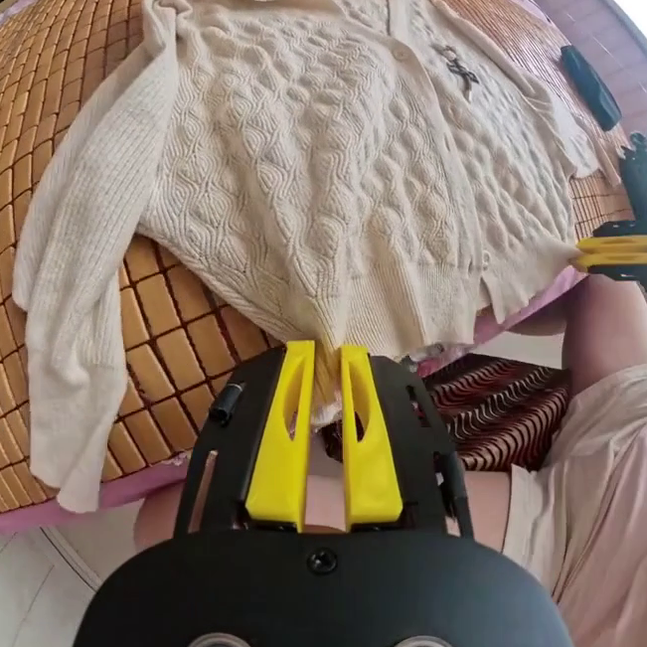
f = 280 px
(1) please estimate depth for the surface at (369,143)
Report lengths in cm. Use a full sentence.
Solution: The surface at (369,143) lies at roughly 21.7 cm from the camera.
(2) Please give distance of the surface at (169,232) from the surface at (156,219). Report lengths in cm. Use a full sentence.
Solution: distance from the surface at (169,232) to the surface at (156,219) is roughly 1.5 cm
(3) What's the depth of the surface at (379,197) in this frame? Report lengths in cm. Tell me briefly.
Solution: The surface at (379,197) sits 21.9 cm from the camera.
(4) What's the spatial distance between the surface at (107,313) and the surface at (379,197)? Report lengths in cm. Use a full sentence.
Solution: A straight line from the surface at (107,313) to the surface at (379,197) would be 22.2 cm long.
